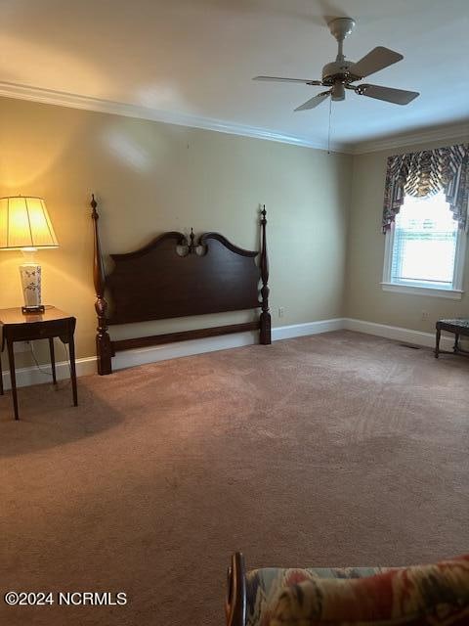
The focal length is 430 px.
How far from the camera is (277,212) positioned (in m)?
5.23

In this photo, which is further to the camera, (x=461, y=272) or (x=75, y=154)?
(x=461, y=272)

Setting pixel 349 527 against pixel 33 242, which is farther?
pixel 33 242

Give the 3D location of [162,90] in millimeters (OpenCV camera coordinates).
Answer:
(-589, -1824, 3523)

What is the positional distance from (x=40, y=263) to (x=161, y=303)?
3.89 ft

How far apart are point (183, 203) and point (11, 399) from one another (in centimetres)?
245

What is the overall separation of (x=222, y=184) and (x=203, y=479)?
10.9 ft

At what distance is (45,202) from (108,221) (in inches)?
22.8

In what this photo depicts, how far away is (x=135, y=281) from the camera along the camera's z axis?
419 cm

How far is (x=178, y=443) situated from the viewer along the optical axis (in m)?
2.78

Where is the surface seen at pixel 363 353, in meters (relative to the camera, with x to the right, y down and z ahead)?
(1.47, 0.46, 4.89)

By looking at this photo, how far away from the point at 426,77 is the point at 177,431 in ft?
10.4

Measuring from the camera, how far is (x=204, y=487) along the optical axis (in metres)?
2.31

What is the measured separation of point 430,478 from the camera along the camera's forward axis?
241cm

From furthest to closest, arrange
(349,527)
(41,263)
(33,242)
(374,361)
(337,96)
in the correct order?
1. (374,361)
2. (41,263)
3. (33,242)
4. (337,96)
5. (349,527)

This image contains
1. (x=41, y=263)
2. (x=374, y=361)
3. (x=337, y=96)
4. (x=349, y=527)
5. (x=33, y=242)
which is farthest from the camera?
(x=374, y=361)

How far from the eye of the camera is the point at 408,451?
2709 millimetres

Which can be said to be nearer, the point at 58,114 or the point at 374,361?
the point at 58,114

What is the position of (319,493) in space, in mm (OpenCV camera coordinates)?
(447, 954, 2273)

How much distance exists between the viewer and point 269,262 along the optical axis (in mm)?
5273

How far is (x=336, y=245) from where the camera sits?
5.94 metres

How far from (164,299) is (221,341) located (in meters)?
0.94

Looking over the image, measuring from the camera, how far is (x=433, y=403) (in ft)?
11.4
